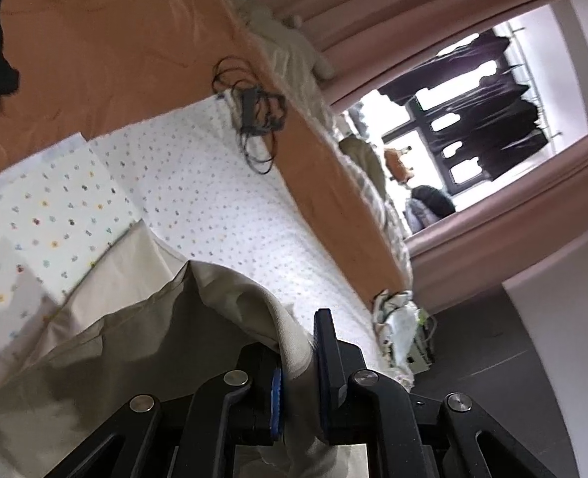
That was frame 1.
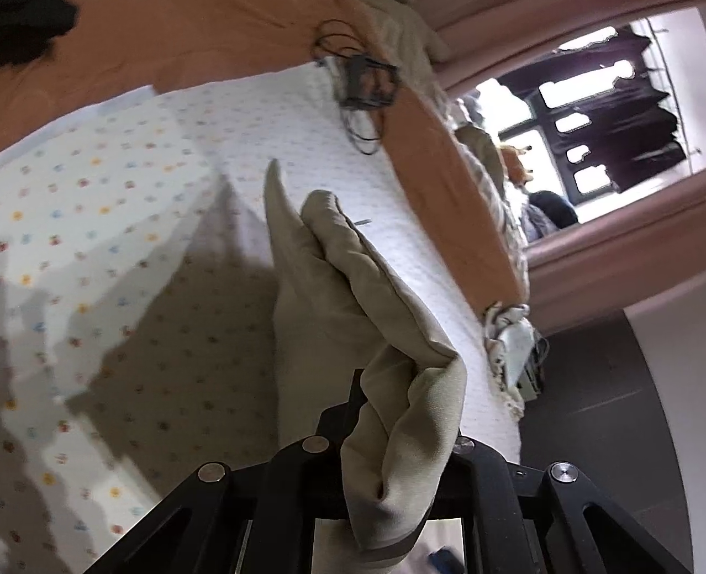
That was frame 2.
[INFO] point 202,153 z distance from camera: 32 centimeters.
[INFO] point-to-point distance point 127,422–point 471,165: 99 centimeters.
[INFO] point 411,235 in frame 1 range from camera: 190 centimeters.
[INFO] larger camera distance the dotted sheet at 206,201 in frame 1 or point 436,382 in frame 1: Point 436,382 in frame 1.
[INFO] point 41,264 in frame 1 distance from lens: 21 centimeters.
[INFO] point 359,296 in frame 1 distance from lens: 105 centimeters.
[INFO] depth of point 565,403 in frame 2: 163 centimeters.
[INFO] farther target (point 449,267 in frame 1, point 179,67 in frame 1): Point 449,267 in frame 1.
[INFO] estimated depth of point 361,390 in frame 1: 7 centimeters.
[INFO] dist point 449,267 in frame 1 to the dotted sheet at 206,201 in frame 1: 186 centimeters.
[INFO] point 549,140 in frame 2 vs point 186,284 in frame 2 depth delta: 179 centimeters.
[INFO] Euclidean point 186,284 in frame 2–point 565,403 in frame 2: 206 centimeters.
